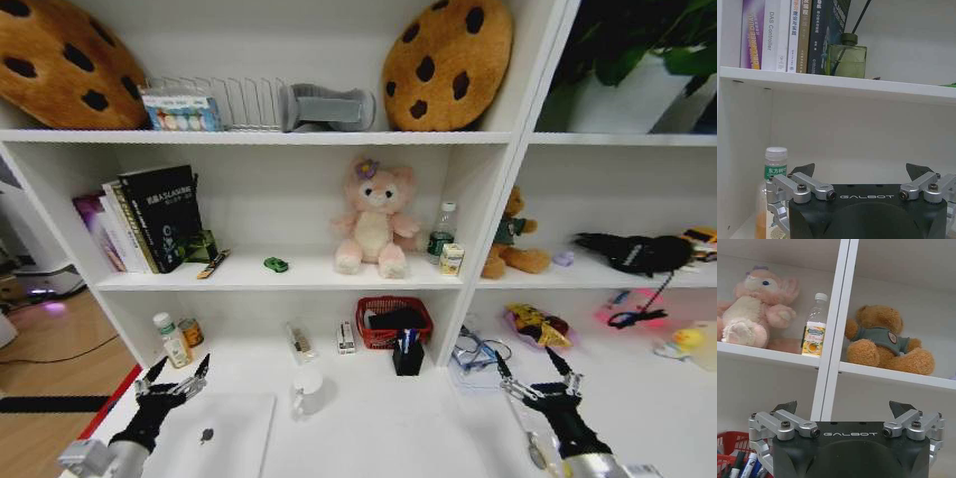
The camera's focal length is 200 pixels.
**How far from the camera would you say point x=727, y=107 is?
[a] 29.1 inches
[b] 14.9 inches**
b

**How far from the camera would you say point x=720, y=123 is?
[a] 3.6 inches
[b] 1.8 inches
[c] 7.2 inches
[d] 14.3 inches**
d

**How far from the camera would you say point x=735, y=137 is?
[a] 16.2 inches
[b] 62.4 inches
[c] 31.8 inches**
a

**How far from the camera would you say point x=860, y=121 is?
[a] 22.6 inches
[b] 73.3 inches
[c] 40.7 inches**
a

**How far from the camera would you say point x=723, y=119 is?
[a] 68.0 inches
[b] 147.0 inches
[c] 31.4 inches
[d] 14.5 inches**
d

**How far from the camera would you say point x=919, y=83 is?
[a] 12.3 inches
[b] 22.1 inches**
b

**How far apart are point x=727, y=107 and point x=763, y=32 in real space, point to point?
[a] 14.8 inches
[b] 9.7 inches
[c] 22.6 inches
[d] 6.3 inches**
d

